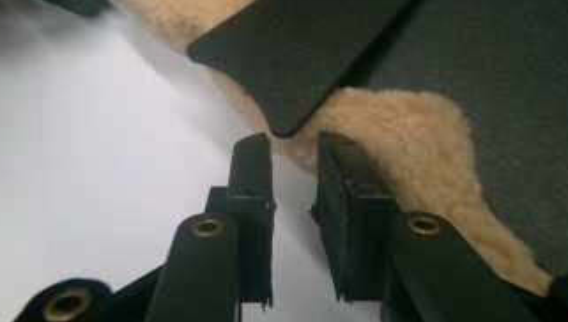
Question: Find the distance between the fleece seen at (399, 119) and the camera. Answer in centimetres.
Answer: 9.8

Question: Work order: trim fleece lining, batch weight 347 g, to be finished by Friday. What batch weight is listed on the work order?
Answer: The batch weight listed is 347 g.

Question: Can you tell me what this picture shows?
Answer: A black two-fingered gripper is held open near a tan, fluffy material with dark grey pieces on it, above a white surface.

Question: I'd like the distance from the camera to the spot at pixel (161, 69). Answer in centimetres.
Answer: 17.2

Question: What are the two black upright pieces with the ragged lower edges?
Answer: Gripper fingers

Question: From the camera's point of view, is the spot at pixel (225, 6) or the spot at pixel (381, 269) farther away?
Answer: spot at pixel (225, 6)

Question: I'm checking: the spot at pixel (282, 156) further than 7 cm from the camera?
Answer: yes

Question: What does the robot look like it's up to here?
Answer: Reaching toward a fleecy item

